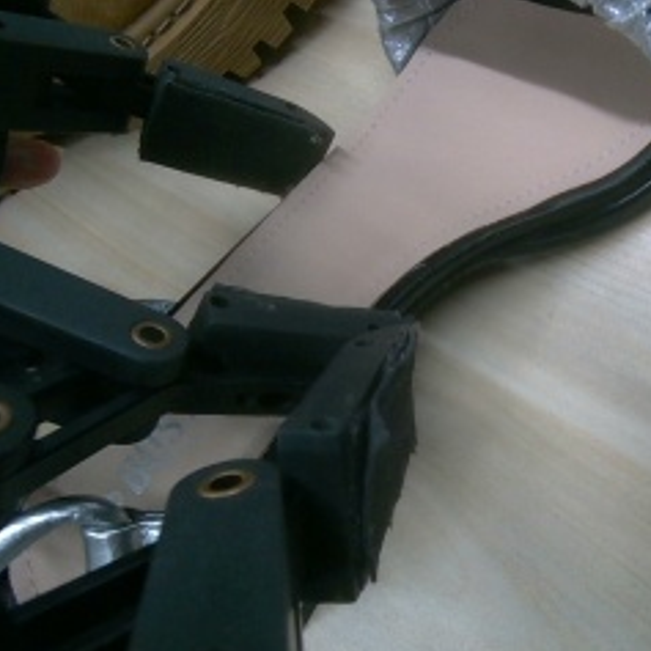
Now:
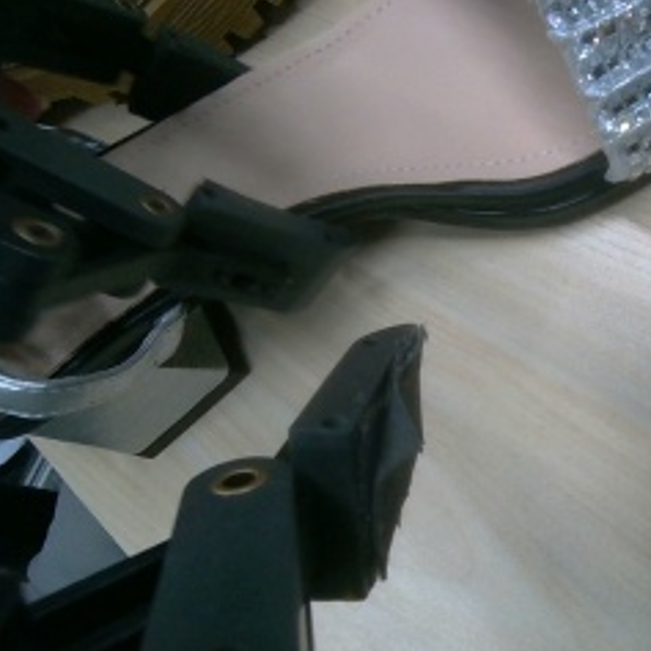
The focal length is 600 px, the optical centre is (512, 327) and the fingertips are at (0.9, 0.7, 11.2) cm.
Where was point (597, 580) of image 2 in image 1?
[582, 595]
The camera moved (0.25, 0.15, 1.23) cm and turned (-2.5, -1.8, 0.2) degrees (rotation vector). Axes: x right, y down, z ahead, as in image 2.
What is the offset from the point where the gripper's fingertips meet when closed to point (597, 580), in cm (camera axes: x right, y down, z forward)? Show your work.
Match in image 1: (582, 595)
Lens distortion: small, but the shift is too small to rely on once the turn is undone
Estimated depth ≈ 12.4 cm
Right of the camera = (x − centre x) × depth ÷ focal length = (597 − 512) × 12.4 ÷ 600 = 1.8 cm
Down from the camera = (y − centre y) × depth ÷ focal length = (580 − 327) × 12.4 ÷ 600 = 5.2 cm
Offset = (right, down, depth) − fingertips = (1.8, 5.2, 12.4) − (0.9, 0.7, 11.2) = (0.9, 4.5, 1.2) cm
Between the fingers? no
